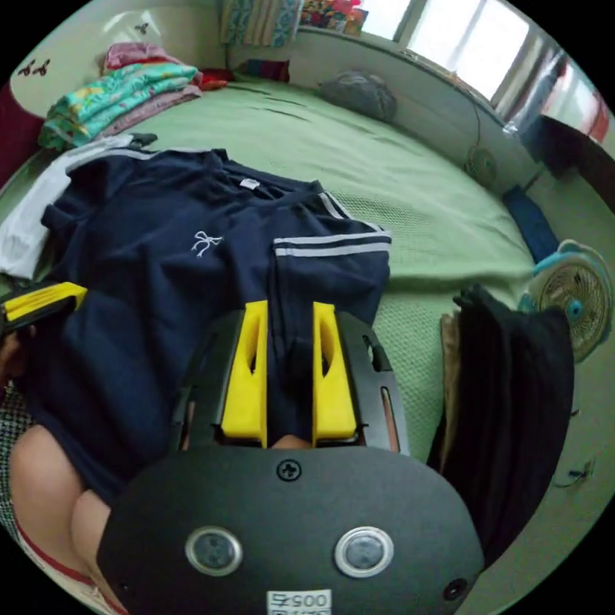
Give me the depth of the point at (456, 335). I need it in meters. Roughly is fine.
0.23
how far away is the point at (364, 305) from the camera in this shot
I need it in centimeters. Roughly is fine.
22
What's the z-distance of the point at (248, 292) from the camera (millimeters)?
195
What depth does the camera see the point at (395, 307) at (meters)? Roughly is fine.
0.25
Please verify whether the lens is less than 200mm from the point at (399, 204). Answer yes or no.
no
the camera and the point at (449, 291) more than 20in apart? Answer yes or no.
no
